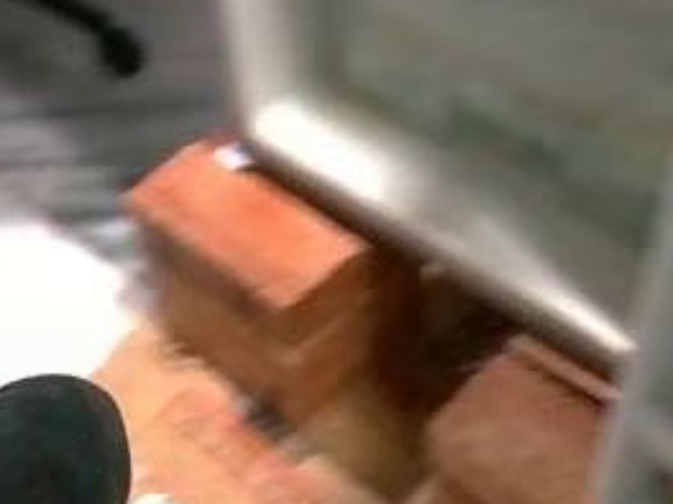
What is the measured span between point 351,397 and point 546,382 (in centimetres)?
26.0

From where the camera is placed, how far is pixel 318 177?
33.77 inches

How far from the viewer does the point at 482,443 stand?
2.404 feet

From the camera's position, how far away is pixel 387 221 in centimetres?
82.5

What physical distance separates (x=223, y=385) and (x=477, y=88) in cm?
38.5

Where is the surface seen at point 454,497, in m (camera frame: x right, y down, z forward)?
(0.090, 0.189, 0.781)

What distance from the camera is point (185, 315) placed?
97.8cm

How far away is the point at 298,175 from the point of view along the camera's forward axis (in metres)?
0.878

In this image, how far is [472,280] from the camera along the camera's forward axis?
0.790 metres

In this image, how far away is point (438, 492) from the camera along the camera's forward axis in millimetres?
797

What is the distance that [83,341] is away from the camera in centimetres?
105.7

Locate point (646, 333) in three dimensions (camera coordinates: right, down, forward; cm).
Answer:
(13.8, 3.7, 45.8)

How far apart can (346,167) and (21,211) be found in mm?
494

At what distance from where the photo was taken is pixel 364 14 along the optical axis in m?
0.837

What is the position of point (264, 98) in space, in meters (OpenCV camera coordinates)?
(-0.059, -0.123, 0.877)
